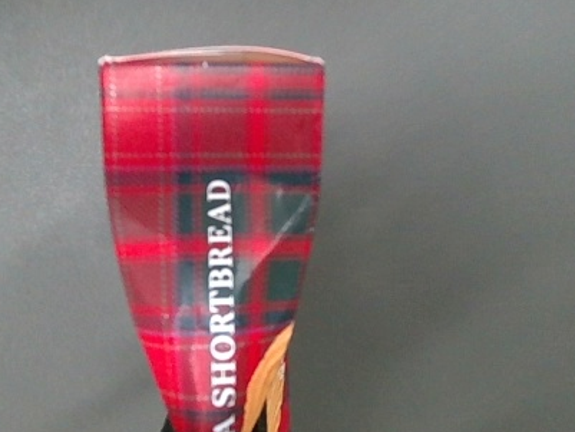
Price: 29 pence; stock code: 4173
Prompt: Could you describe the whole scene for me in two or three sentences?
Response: A red tartan package with white lettering that includes the word SHORTBREAD stands out against a plain grey background. Its flat top end is at the upper part of the view, and it narrows towards the bottom, where part of a golden-brown picture shows. Nothing else stands out around it, apart from some small dark shapes at the bottom edge.

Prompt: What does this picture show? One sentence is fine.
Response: It shows a shiny red tartan shortbread package against a plain grey surface.

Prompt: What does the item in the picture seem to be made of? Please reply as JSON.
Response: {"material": "thin, shiny packaging, probably plastic film"}

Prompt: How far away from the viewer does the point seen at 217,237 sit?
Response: 10.3cm.

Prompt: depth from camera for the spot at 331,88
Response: 29.4cm.

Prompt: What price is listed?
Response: The listed price is 29 pence.

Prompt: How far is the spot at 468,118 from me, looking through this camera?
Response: 30.9cm.

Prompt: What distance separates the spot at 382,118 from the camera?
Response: 30.0cm.

